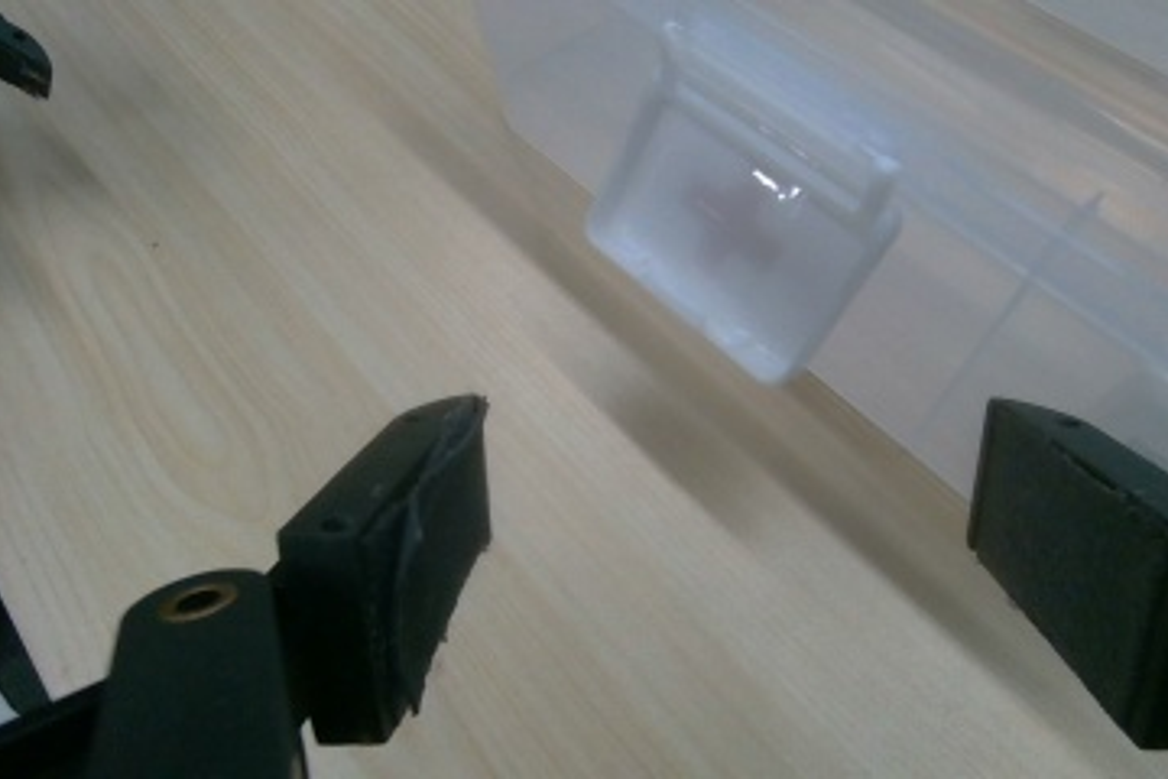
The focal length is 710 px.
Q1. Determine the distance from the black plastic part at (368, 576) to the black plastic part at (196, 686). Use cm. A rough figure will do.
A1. 2 centimetres

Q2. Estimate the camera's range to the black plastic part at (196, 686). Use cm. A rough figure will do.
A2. 7 centimetres

